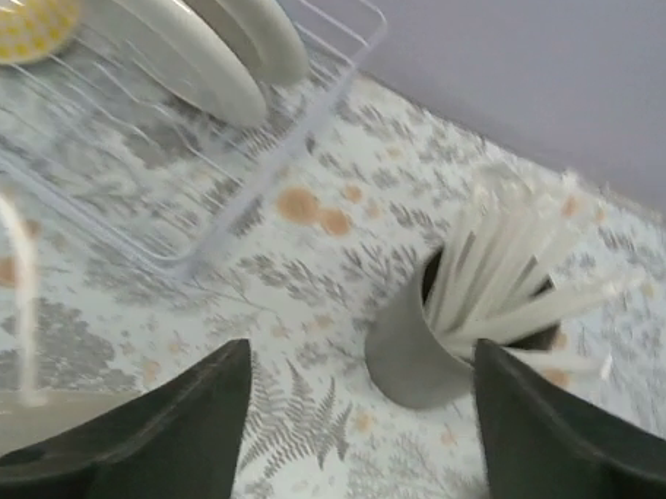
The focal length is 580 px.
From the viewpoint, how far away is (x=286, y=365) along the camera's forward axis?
50.0cm

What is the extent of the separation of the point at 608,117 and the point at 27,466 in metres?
0.620

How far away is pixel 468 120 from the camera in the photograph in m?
0.651

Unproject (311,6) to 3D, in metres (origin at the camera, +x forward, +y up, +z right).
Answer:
(0.595, 0.246, -0.021)

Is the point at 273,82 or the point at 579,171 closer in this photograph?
the point at 273,82

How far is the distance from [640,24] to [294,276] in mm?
375

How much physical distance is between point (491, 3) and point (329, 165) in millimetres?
214

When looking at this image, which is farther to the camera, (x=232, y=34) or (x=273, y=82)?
(x=273, y=82)

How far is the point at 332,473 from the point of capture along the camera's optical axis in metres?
0.470

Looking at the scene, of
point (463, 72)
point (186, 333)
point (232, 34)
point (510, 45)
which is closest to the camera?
point (232, 34)

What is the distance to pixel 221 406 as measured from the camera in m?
0.120

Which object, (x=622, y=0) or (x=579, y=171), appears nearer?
(x=622, y=0)

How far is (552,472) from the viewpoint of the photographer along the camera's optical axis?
0.083m

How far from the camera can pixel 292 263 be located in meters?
0.540

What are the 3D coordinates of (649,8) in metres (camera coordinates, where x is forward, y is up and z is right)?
(0.473, 0.203, 0.265)

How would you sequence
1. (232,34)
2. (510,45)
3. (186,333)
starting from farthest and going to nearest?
(510,45), (186,333), (232,34)

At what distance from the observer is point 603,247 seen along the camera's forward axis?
2.010 ft

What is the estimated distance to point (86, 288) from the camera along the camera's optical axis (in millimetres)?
497

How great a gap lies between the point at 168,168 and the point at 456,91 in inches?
12.42

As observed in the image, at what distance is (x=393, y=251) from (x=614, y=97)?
26.5 centimetres

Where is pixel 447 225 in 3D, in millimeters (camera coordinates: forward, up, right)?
(587, 24, 118)

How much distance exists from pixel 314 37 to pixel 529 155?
269 millimetres

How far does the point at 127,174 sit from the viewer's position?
54.6 cm
